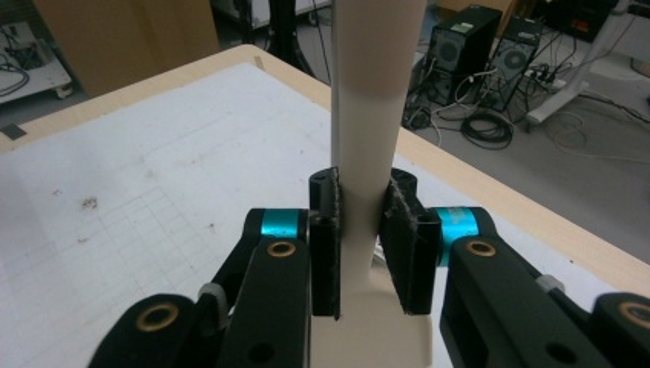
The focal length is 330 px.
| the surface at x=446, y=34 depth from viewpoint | 1445 mm |
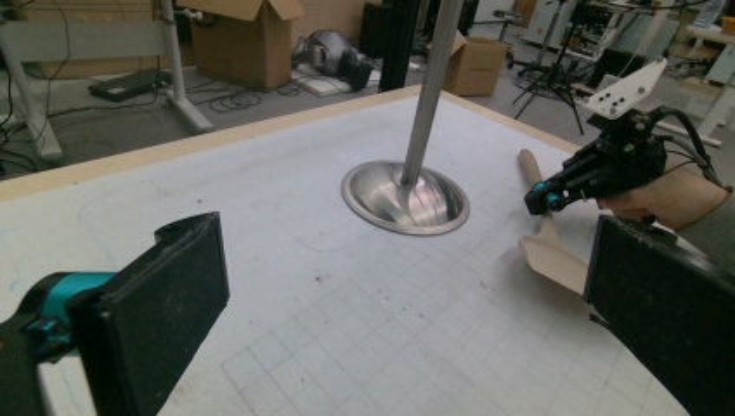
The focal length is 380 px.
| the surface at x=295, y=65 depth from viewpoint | 2679 mm |
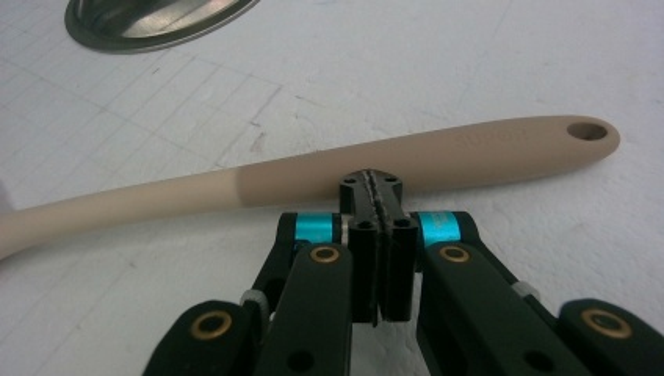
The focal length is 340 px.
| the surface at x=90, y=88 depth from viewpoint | 177 mm |
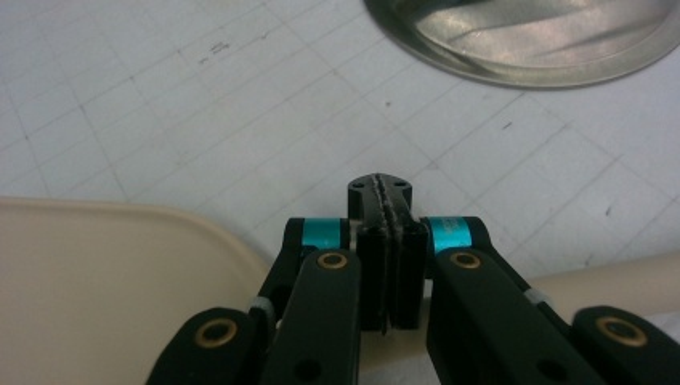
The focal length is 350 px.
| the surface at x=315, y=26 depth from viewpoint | 159 mm |
